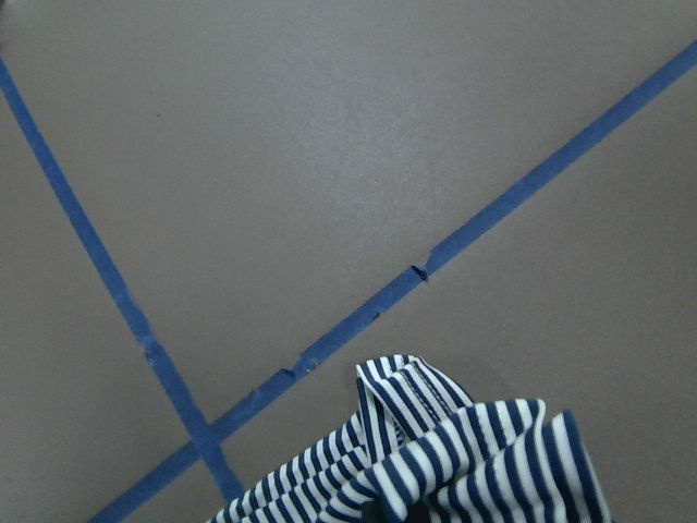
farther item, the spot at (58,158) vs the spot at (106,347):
The spot at (58,158)
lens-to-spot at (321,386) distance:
23.0 cm
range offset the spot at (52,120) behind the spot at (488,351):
11.2 cm
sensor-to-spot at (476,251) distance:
23.9 cm
